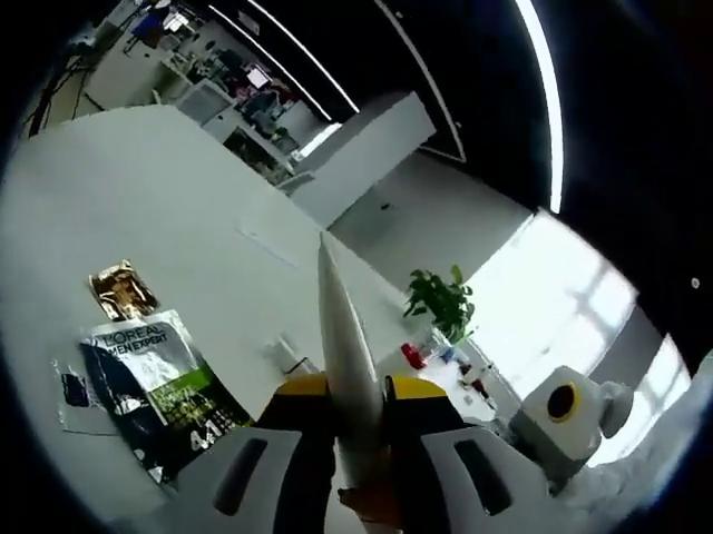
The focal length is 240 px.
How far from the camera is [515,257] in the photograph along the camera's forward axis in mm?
2348

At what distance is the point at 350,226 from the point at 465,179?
2.018m

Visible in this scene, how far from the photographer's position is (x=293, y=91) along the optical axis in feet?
13.323

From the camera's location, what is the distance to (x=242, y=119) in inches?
87.66

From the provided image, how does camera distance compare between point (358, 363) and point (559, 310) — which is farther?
point (559, 310)

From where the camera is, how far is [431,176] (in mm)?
3523

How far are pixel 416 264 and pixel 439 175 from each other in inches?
63.27

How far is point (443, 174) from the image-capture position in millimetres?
3413

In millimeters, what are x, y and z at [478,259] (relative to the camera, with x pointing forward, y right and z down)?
(2570, 1404, -89)

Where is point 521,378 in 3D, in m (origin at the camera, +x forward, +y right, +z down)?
(1.769, 1.625, 1.128)

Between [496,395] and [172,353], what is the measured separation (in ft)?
8.208

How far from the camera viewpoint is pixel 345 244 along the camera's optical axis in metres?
3.774

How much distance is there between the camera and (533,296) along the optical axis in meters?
2.055

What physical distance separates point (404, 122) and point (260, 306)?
10.672ft

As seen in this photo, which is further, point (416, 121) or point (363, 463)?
point (416, 121)

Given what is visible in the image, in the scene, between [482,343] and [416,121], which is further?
[416,121]

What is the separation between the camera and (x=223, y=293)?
0.273 meters

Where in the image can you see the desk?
(134, 211)
